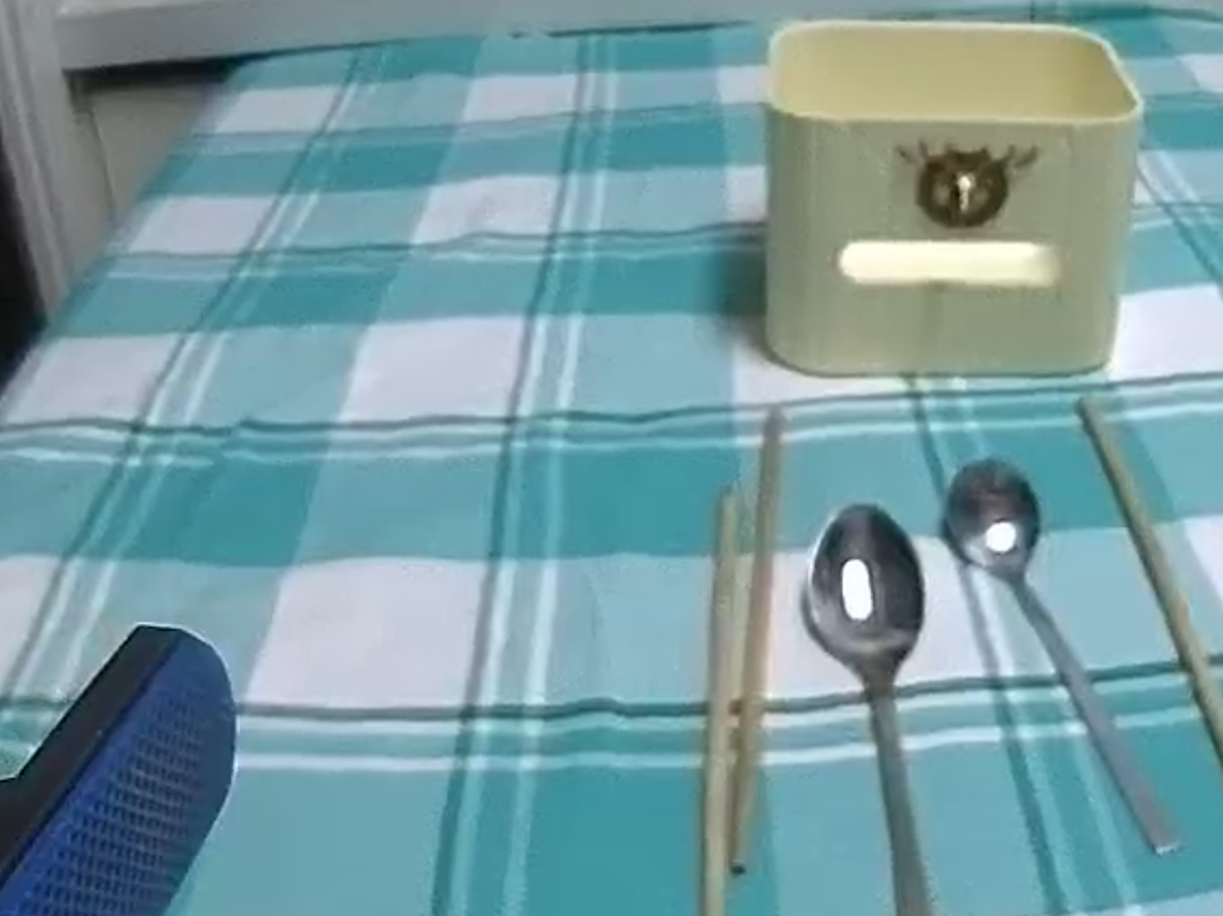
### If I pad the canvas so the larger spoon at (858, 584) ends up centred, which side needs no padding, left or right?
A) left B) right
A) left

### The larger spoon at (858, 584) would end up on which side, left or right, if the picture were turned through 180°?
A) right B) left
B) left

